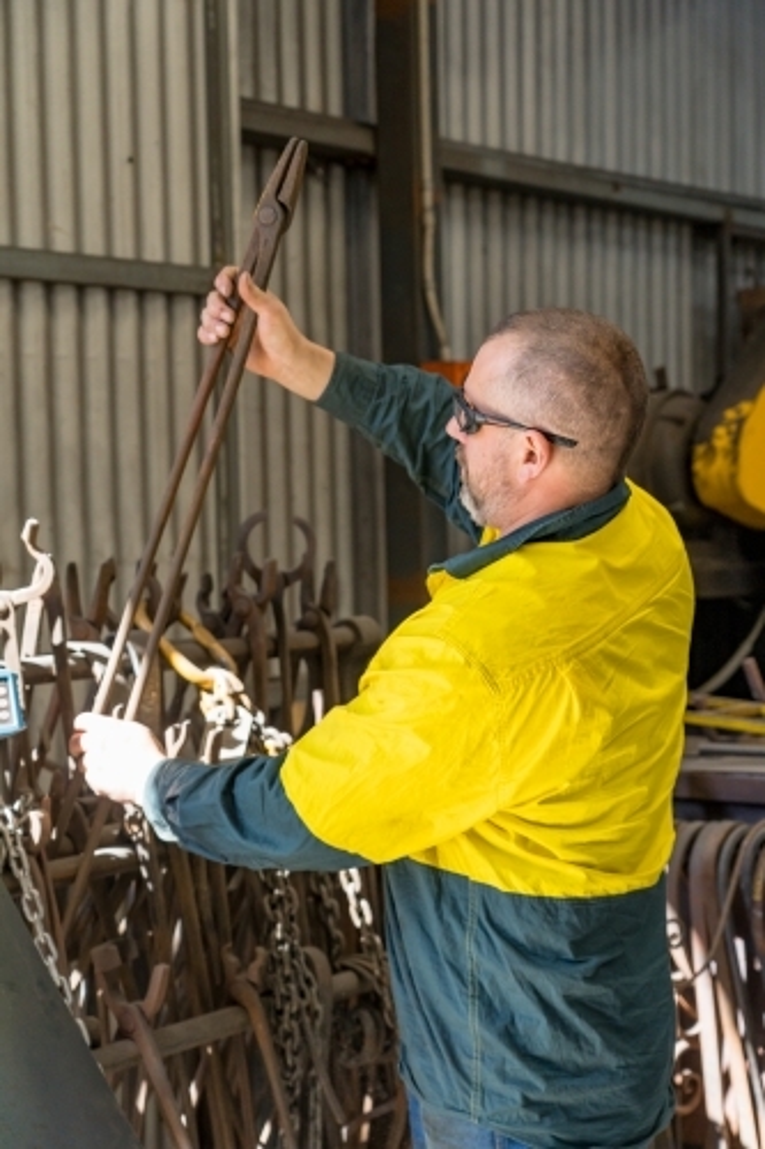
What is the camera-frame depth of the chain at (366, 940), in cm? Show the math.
Edge pixels: (347, 869), (393, 1031)
Real span parallel to the image plane ≈ 26.6 cm
Apparent span = √((393 - 347)² + (1031 - 869)²) = 168 px
Focal length ≈ 1670 px
Distance from the camera = focal length · real span / apparent span = 1670 · 26.6 / 168 = 264.4 cm
